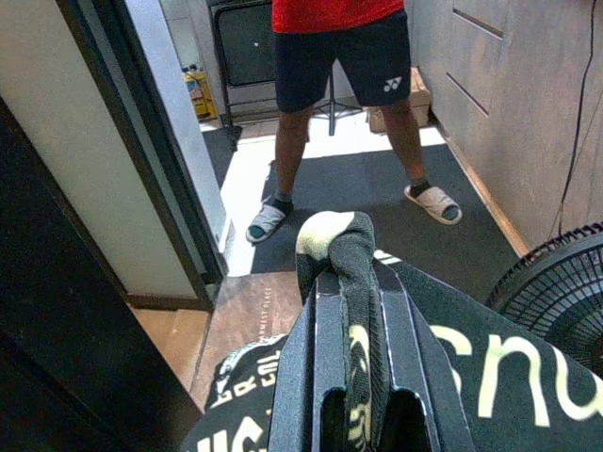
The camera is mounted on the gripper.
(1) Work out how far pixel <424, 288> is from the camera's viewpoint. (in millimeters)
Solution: 112 millimeters
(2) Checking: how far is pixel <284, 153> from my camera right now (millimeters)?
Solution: 1242 millimeters
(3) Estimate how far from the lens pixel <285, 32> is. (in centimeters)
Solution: 100.7 centimeters
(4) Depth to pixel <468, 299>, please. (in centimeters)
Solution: 11.4 centimeters
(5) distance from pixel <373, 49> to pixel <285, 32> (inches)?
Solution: 9.4 inches
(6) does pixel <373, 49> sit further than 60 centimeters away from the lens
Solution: Yes
